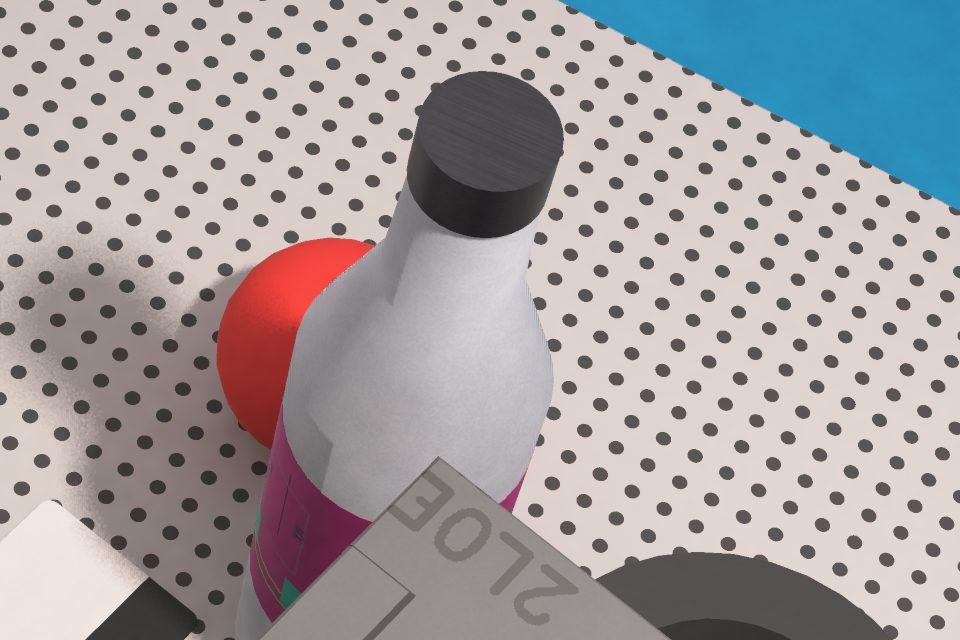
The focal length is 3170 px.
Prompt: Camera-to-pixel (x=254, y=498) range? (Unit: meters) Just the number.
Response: 0.856

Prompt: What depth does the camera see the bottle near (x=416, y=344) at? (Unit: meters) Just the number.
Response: 0.685

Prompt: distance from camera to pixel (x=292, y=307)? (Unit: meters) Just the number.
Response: 0.825

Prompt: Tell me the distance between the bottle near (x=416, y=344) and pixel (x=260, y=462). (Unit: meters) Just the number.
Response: 0.186

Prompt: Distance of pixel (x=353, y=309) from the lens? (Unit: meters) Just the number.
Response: 0.696

